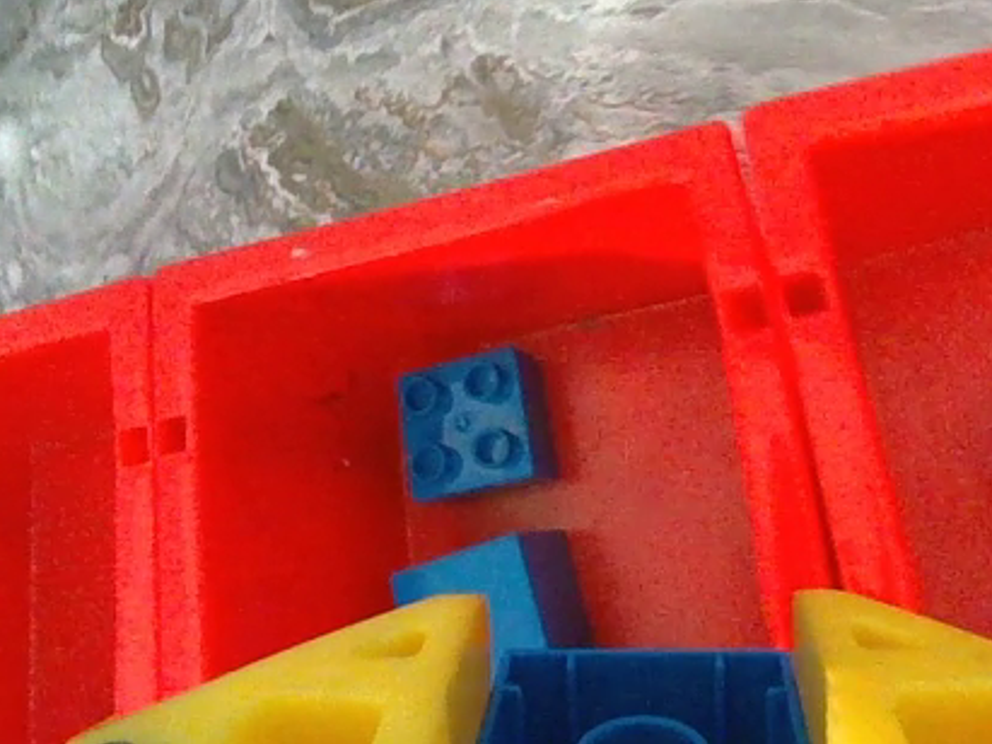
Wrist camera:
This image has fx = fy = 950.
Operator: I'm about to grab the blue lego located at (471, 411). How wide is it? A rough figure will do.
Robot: 0.03 meters
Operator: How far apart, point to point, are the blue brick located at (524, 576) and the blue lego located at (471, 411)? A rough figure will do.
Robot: 0.04 meters
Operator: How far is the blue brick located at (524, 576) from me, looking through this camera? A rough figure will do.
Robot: 0.20 meters
